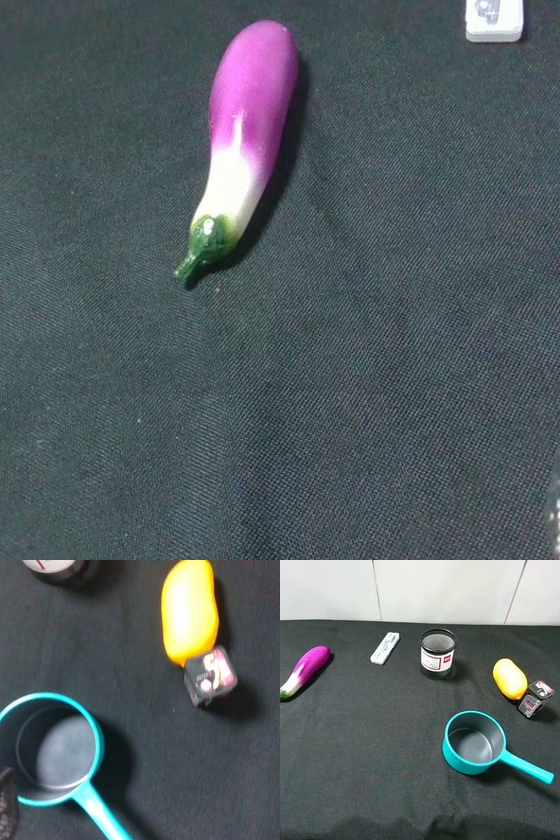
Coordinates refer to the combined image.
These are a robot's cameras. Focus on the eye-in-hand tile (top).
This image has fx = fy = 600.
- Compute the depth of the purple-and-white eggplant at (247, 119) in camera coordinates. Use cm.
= 37.3
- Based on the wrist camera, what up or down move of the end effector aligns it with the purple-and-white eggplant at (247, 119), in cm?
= up: 2.1
